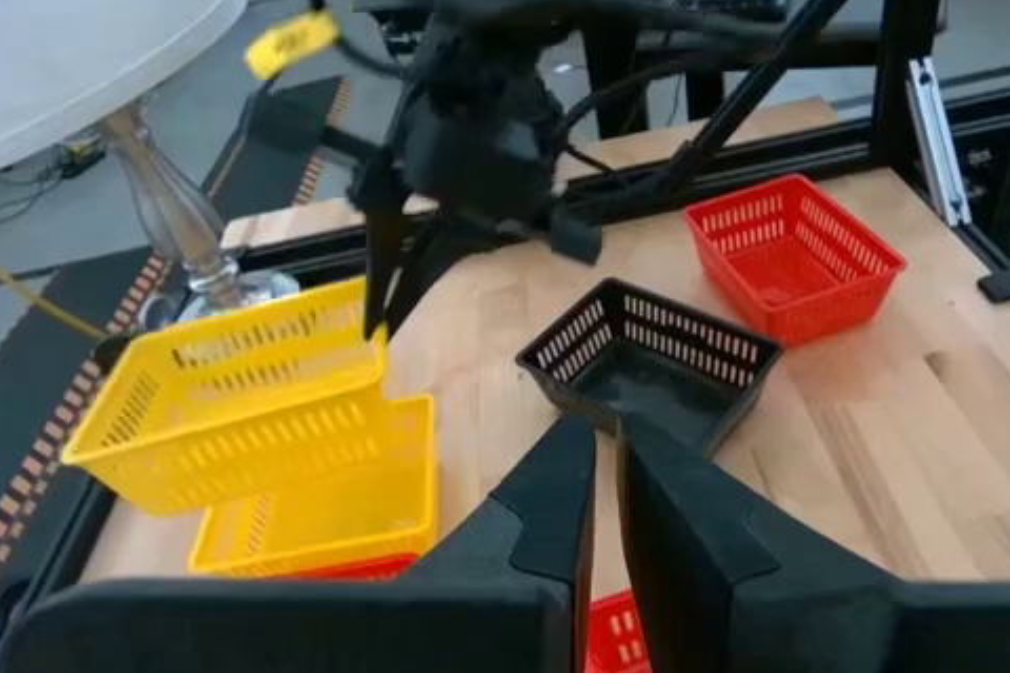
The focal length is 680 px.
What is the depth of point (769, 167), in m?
0.682
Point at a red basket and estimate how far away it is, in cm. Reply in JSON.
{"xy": [802, 268], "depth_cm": 58.2}
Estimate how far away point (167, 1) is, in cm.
42.1
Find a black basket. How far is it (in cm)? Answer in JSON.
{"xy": [640, 358], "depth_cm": 54.0}
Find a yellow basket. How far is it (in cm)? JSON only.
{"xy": [270, 432], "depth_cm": 33.5}
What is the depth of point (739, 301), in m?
0.530
